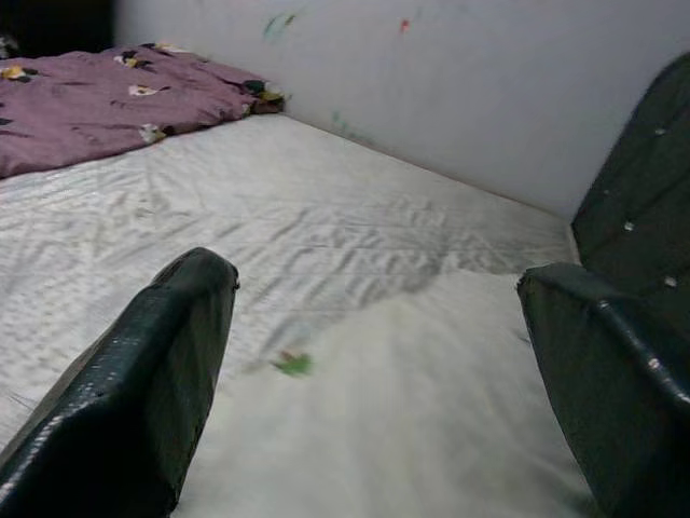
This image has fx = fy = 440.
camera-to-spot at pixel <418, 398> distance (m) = 0.39
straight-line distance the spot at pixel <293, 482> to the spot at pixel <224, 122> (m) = 1.25
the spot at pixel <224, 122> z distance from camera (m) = 1.38
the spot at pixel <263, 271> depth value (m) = 0.77
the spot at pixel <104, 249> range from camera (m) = 0.72
